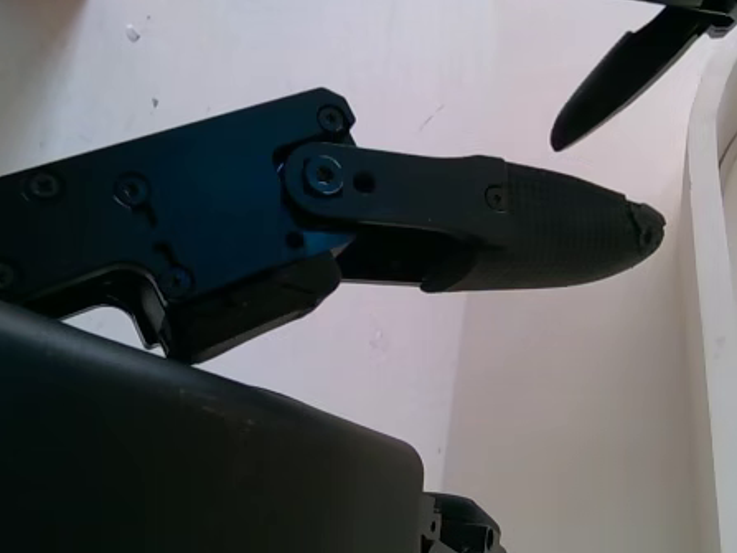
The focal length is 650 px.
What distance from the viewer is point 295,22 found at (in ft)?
1.098

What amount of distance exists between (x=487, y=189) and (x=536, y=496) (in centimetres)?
50.4

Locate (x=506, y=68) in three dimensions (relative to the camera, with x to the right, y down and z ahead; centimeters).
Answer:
(16.4, -24.6, 77.0)

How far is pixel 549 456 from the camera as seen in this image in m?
0.556

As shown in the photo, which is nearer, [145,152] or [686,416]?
[145,152]

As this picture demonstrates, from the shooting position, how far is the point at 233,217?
0.085 m

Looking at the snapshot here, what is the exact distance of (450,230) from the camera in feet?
0.304

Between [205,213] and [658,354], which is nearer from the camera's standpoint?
[205,213]

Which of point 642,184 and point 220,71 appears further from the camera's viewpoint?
point 642,184

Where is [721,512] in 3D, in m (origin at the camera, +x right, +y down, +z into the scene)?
(0.236, 0.158, 0.426)

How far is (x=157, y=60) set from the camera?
0.792 feet

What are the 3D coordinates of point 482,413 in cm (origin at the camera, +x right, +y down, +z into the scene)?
(10.3, 12.4, 58.3)

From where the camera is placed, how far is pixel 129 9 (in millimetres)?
229

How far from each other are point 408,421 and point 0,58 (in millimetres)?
322

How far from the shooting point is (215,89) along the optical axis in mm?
273

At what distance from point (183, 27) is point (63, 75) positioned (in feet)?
0.222

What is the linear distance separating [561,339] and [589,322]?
0.031 metres

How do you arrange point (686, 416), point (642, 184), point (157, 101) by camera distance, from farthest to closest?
1. point (642, 184)
2. point (686, 416)
3. point (157, 101)

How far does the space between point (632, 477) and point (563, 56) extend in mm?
484

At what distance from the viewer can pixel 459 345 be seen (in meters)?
0.533

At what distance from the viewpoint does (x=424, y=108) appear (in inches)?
20.07

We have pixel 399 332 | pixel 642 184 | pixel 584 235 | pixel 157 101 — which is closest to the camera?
pixel 584 235

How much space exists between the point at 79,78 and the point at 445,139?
0.388 meters
